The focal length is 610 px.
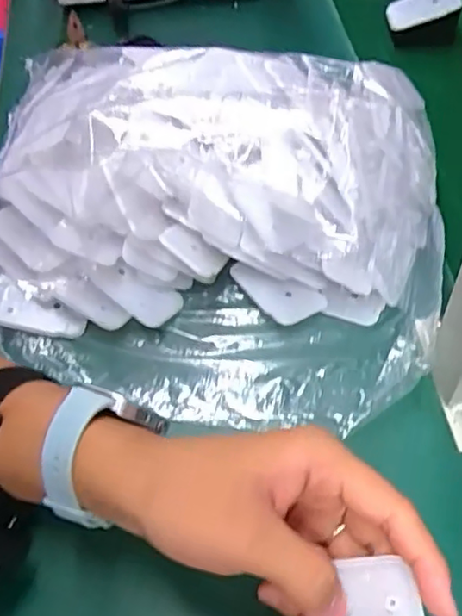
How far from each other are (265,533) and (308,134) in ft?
0.865

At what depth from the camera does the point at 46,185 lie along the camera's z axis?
43.5cm

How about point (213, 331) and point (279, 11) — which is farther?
point (279, 11)

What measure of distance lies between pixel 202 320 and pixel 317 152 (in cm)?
13.7

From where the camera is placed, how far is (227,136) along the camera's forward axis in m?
0.400

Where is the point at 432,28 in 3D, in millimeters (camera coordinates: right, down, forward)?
(194, -267, 586)

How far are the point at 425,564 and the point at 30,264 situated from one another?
32.0 centimetres

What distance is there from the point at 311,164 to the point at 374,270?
0.082 metres

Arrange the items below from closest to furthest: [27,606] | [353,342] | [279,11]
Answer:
[27,606], [353,342], [279,11]

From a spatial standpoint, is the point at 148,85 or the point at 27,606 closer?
the point at 27,606

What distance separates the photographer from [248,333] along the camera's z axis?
0.420m

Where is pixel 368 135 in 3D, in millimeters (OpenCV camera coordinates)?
(92, -114, 407)

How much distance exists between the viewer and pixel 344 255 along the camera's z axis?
40.0 cm

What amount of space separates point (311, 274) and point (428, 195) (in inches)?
4.00

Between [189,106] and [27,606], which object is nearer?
[27,606]

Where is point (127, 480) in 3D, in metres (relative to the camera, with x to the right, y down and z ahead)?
(-0.044, 0.074, 0.262)

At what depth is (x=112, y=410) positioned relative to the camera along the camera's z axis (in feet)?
0.966

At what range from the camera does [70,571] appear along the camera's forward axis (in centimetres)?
34.6

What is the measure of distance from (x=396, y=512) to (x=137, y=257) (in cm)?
25.3

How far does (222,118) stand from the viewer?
15.84 inches

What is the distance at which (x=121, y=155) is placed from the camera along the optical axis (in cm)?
40.3

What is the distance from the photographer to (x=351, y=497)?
24.3cm

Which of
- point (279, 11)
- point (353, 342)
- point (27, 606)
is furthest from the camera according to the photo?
point (279, 11)
